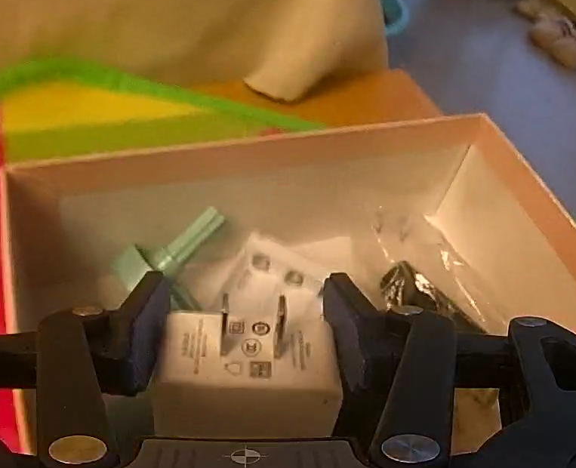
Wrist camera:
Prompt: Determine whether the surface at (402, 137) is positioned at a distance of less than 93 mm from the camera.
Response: No.

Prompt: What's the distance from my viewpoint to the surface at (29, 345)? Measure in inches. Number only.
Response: 3.6

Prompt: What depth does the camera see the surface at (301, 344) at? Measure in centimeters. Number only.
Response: 12.4

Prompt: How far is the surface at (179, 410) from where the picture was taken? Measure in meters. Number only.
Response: 0.116

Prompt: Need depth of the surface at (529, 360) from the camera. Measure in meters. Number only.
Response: 0.084

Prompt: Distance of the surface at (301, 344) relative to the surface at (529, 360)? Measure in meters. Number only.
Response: 0.053

